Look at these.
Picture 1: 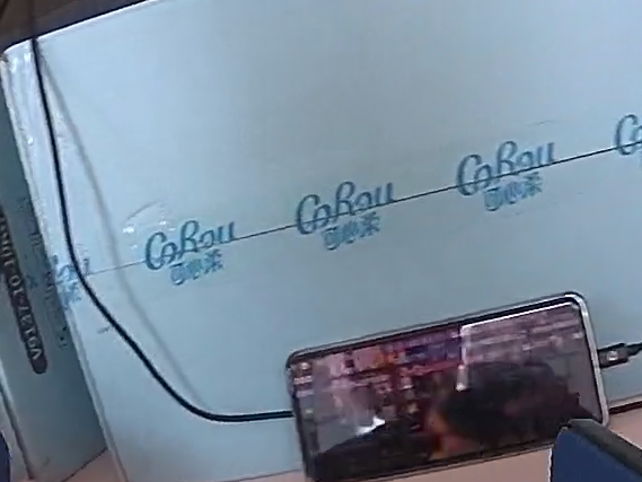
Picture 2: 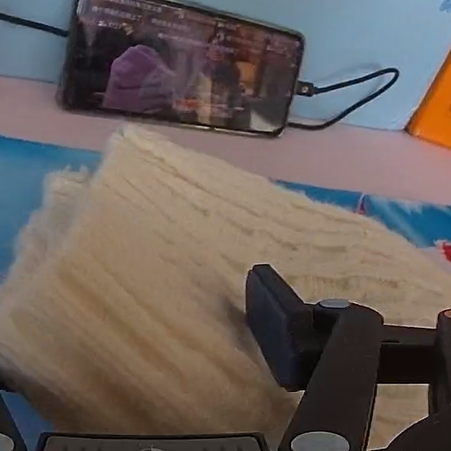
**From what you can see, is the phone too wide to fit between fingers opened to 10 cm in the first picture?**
No

